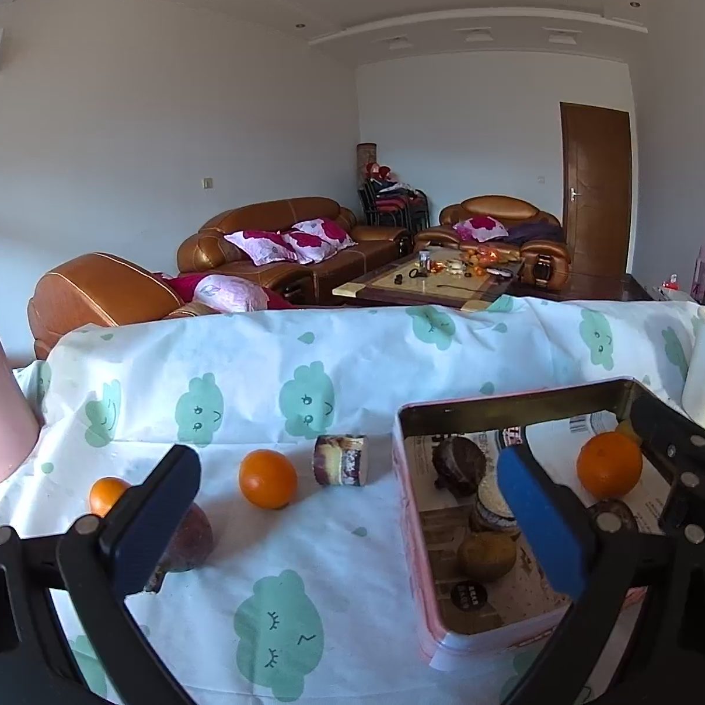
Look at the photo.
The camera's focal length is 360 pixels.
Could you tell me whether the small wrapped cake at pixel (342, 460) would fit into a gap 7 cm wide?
Yes

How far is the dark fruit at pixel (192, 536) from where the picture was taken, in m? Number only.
0.150

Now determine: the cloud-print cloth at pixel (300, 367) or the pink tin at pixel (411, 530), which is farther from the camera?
cloud-print cloth

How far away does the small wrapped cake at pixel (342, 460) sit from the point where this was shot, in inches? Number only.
8.1

